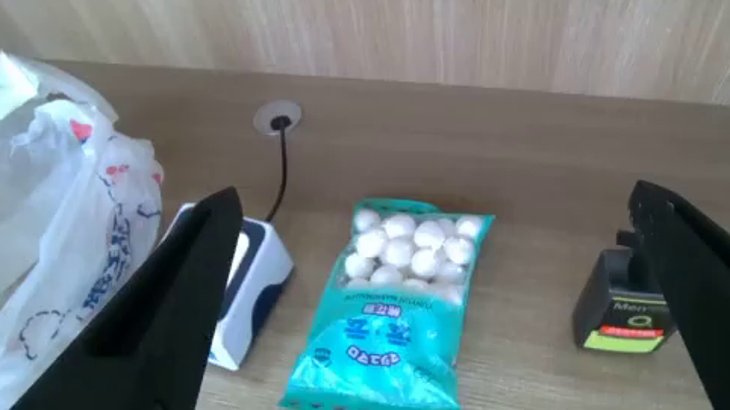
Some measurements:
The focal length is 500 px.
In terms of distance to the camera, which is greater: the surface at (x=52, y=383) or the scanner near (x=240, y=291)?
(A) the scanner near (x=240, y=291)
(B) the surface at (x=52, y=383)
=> A
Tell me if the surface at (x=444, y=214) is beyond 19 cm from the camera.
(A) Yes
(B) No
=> A
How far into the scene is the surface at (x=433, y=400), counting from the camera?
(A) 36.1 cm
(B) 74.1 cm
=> A
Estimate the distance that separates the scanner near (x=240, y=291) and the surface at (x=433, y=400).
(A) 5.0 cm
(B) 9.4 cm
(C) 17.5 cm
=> C
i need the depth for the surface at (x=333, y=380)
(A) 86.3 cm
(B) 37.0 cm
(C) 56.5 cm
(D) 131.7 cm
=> B
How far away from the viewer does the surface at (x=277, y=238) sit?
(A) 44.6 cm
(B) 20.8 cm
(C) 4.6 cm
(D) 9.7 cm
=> A
